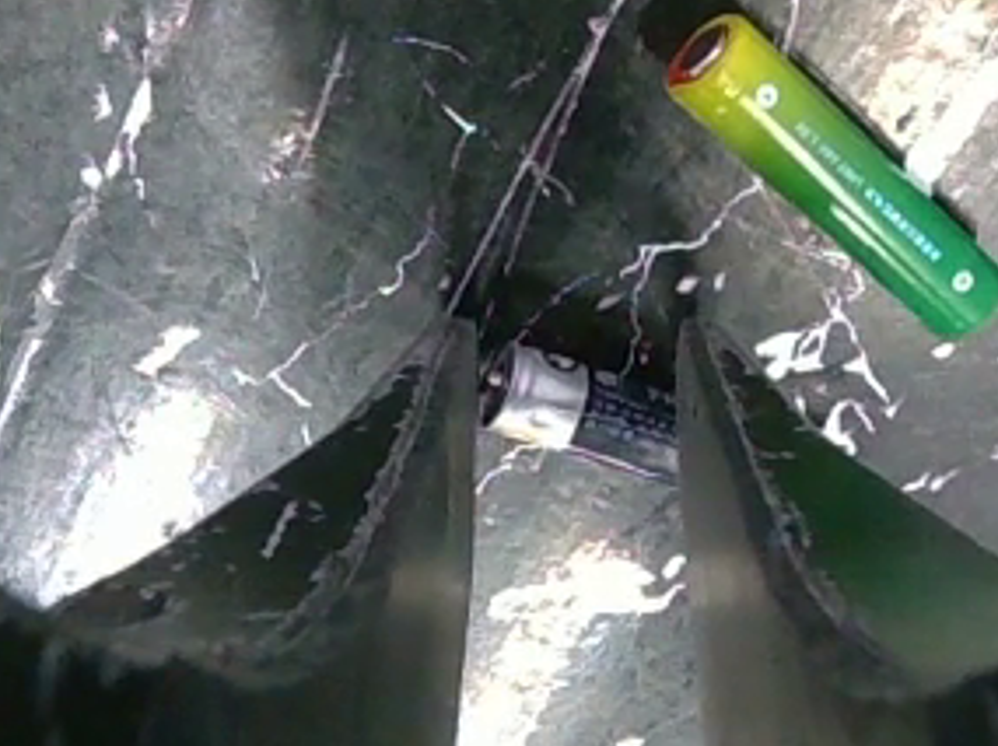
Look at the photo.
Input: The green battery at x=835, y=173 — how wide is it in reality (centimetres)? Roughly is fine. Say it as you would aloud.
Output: one centimetre
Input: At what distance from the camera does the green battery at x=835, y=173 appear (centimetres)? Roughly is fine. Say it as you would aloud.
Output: fourteen centimetres
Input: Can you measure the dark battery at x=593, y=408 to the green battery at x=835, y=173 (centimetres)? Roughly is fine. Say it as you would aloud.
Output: four centimetres
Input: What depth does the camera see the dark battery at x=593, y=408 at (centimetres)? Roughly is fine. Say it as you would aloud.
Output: sixteen centimetres
